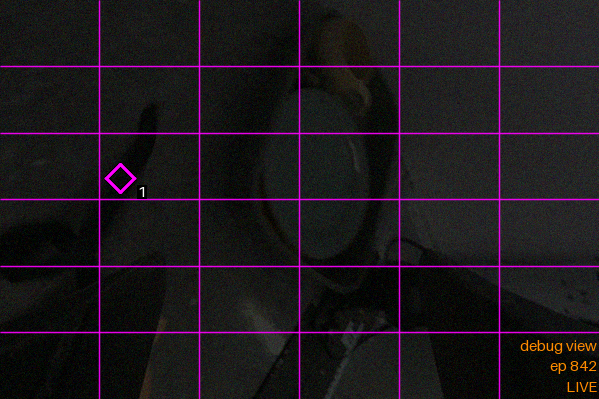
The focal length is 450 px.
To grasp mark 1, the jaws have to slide left.
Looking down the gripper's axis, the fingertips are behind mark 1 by 203 mm.
